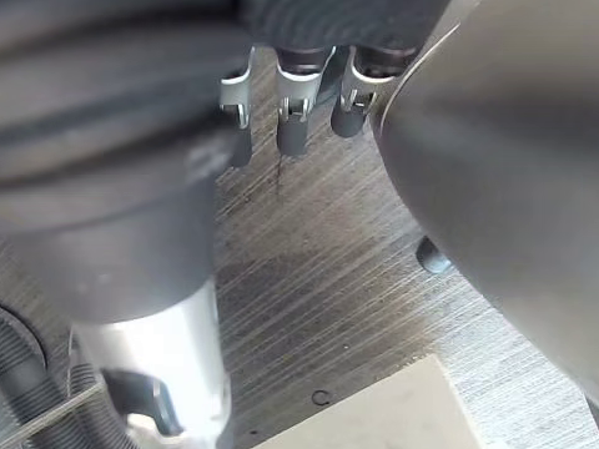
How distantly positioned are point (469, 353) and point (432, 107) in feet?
2.463

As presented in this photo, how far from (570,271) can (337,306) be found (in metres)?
0.661

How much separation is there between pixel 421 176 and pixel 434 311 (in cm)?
65.3

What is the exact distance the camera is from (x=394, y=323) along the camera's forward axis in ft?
2.433

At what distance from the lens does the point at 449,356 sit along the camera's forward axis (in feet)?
2.510

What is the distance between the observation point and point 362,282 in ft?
2.337

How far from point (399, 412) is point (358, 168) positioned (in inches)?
17.60

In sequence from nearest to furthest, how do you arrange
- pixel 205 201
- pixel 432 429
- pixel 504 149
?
pixel 205 201 → pixel 504 149 → pixel 432 429

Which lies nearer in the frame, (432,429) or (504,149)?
(504,149)

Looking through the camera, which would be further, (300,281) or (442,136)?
(300,281)

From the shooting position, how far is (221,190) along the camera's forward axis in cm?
65.6

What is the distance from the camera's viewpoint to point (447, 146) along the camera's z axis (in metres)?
0.122

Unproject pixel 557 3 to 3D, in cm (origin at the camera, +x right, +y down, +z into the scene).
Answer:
(6.2, -5.4, 10.2)

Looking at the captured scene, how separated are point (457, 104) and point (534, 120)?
29 mm

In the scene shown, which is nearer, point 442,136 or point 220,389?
point 220,389

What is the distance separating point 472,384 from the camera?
2.582ft

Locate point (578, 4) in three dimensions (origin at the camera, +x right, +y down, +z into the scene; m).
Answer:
(0.063, -0.050, 0.097)

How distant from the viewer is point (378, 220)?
67.1 centimetres

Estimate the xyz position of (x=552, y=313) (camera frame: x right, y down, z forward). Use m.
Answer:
(0.058, 0.021, 0.093)

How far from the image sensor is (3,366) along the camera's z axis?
53.3cm

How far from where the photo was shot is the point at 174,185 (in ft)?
0.160

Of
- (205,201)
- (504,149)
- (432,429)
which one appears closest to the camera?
(205,201)
